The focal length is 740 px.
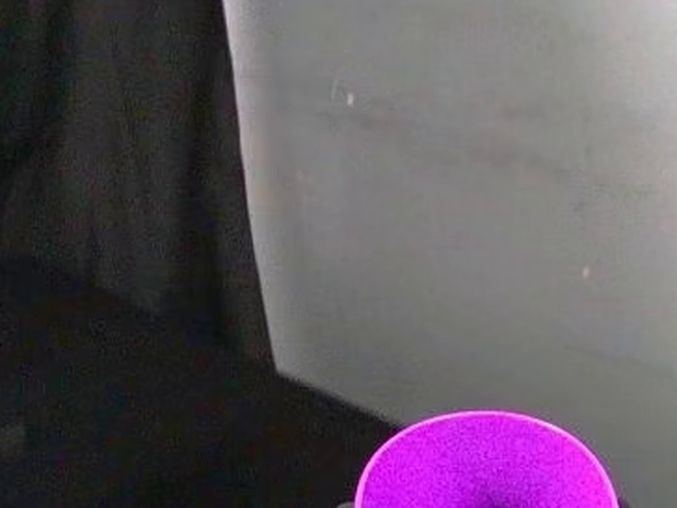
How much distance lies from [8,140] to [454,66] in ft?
1.67

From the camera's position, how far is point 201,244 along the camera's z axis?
0.96m

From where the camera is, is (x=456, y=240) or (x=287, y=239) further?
(x=287, y=239)

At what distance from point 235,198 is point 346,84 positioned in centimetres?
19.6

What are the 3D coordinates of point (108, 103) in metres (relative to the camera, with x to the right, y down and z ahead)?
(-0.272, -0.181, 0.918)

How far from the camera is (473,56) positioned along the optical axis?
0.76 m

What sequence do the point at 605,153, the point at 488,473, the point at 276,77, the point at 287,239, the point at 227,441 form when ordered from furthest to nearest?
the point at 287,239
the point at 276,77
the point at 605,153
the point at 227,441
the point at 488,473

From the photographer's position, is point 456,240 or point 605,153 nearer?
point 605,153

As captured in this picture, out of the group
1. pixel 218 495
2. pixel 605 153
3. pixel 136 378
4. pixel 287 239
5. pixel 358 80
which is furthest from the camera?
pixel 287 239

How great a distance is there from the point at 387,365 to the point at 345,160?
0.28 m

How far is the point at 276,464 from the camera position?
54.3 cm

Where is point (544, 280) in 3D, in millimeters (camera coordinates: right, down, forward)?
(226, 29, 784)

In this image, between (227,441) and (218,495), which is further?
(227,441)

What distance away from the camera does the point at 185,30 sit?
2.923 feet

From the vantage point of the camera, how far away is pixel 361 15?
839 millimetres

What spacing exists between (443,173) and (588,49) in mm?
219

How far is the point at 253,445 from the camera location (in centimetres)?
56.1

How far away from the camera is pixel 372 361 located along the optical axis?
100.3 cm

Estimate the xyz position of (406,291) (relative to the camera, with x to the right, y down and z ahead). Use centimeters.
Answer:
(8.7, 4.7, 91.9)

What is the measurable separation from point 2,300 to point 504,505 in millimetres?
739

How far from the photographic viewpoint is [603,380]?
772 mm

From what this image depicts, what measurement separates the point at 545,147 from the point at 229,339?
0.49 metres

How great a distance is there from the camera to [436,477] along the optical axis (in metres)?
0.16
